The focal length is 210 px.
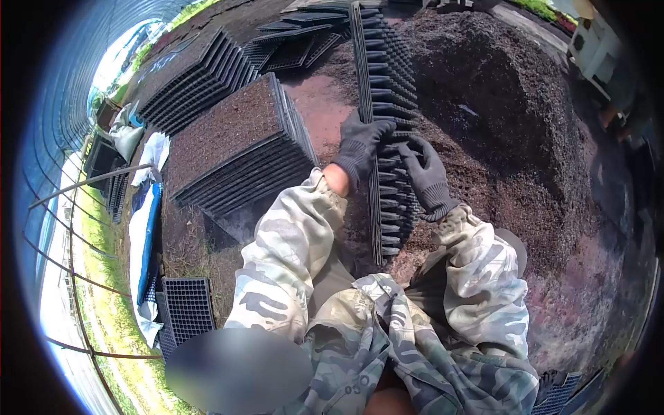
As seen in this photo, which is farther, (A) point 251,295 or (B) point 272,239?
(B) point 272,239

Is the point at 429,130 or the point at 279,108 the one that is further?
the point at 429,130

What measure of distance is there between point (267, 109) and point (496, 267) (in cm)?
66.1

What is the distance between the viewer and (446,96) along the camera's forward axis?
27.50 inches

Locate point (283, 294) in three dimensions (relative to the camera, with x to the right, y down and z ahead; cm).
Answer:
(-7.5, 10.4, 23.8)

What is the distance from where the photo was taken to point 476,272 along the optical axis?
0.255 m

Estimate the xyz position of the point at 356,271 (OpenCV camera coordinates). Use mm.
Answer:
(38, 204, 669)

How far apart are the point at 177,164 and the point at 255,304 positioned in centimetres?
70.5

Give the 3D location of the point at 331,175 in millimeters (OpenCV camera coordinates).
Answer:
(-19, -49, 313)

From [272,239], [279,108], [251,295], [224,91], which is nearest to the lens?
[251,295]

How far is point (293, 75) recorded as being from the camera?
1.021 m

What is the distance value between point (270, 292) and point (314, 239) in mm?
105

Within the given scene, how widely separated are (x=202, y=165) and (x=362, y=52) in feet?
1.903

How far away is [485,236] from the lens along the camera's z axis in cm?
26.6

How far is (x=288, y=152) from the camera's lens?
0.661 metres

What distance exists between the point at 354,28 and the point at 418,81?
54.3 cm

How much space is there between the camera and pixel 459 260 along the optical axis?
28.9cm

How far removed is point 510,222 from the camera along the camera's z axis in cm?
61.2

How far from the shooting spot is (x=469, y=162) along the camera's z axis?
2.248 feet

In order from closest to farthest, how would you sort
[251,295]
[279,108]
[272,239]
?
[251,295]
[272,239]
[279,108]

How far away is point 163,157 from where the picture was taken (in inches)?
49.00

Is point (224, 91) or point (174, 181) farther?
point (224, 91)

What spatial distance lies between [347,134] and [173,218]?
4.468ft
